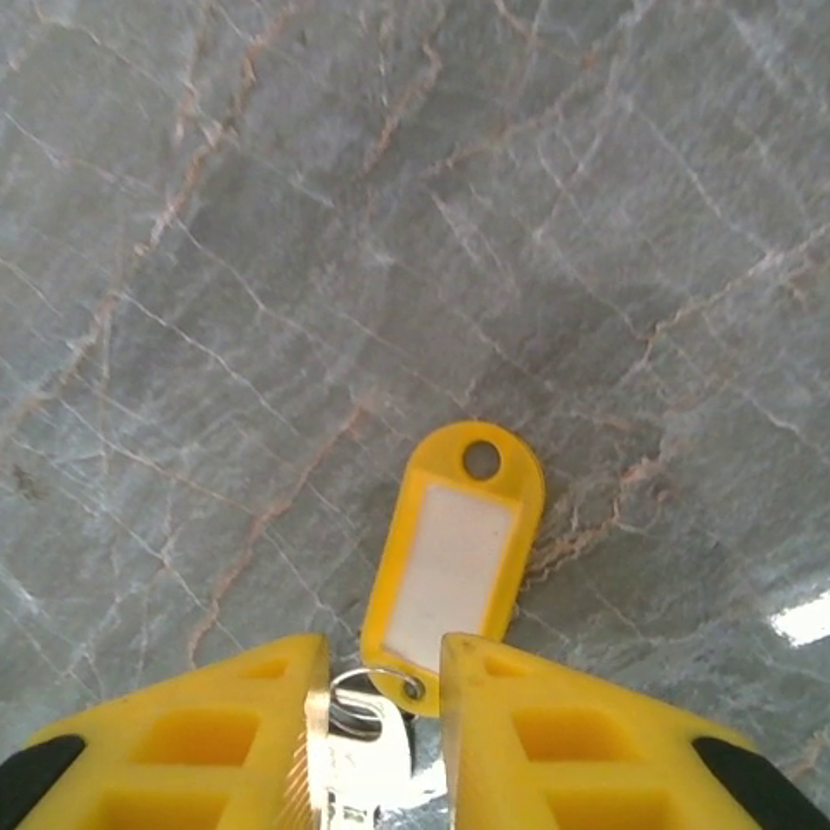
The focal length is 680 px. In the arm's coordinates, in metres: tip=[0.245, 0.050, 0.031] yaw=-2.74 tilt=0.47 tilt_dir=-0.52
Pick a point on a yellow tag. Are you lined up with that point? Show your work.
Yellow tag: pixel (455, 554)
Spot straight below the gripper: (416, 618)
Offset right in the image ≈ 0.007 m
Offset up in the image ≈ 0.011 m
Image right, in the arm's axes = (cos(yaw), sin(yaw)) = (cos(-2.74), sin(-2.74)) = (-0.920, -0.391)
Image up, in the arm's axes = (-sin(yaw), cos(yaw)) = (0.391, -0.920)
Move = offset right × image right + offset up × image up = 0.007 × (-0.920, -0.391) + 0.011 × (0.391, -0.920) = (-0.002, -0.013) m
Target = tip + move = (0.245, 0.050) + (-0.002, -0.013) = (0.243, 0.037) m
Distance to move = √((-0.002)² + (-0.013)²) = 0.013 m
Lined up (within 0.02 m)? 0.013 < 0.02, so yes
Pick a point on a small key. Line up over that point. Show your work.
Small key: pixel (346, 744)
Spot straight below the gripper: (416, 618)
Offset right in the image ≈ -0.012 m
Offset up in the image ≈ -0.024 m
Image right, in the arm's axes = (cos(yaw), sin(yaw)) = (cos(-2.74), sin(-2.74)) = (-0.920, -0.391)
Image up, in the arm's axes = (-sin(yaw), cos(yaw)) = (0.391, -0.920)
Move = offset right × image right + offset up × image up = -0.012 × (-0.920, -0.391) + (-0.024) × (0.391, -0.920) = (0.002, 0.027) m
Target = tip + move = (0.245, 0.050) + (0.002, 0.027) = (0.247, 0.077) m
Distance to move = √(0.002² + 0.027²) = 0.027 m
Lined up already (within 0.02 m)? 0.027 ≥ 0.02, so no
